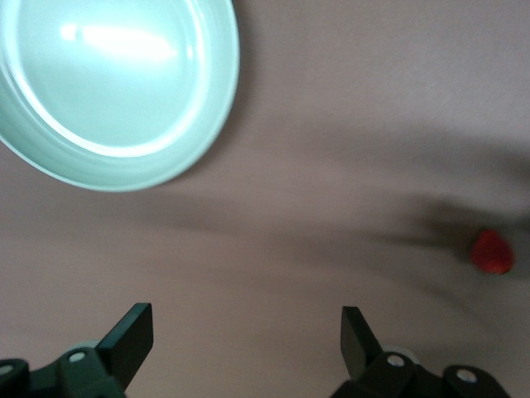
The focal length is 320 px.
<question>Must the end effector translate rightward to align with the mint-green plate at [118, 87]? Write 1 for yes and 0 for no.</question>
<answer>0</answer>
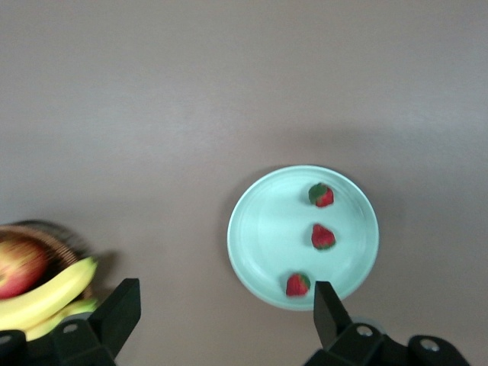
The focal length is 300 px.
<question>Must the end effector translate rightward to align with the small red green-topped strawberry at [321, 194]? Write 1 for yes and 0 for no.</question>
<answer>1</answer>
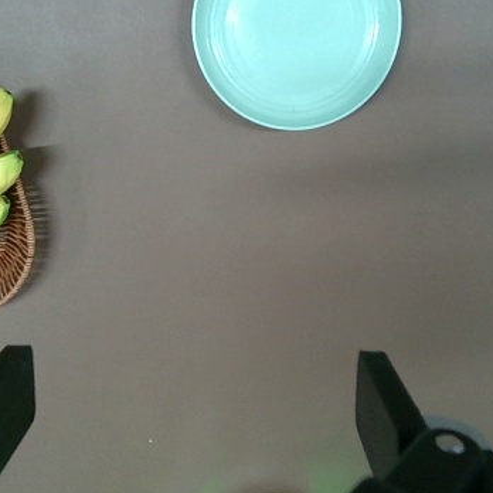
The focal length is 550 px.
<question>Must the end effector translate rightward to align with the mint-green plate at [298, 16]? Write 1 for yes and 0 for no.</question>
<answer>1</answer>
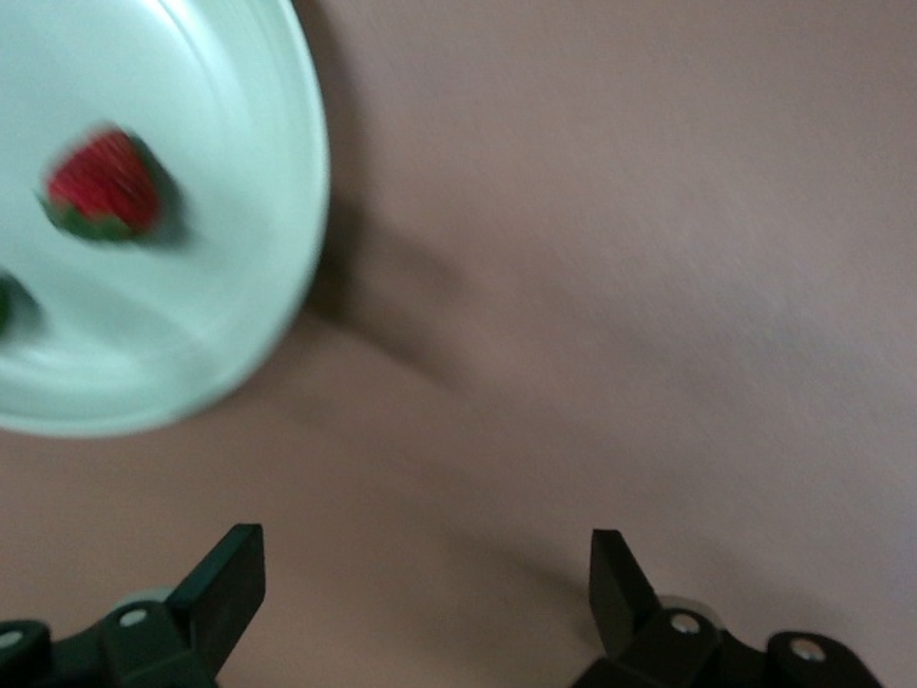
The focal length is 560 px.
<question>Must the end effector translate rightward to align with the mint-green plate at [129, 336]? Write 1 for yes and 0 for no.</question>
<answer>0</answer>
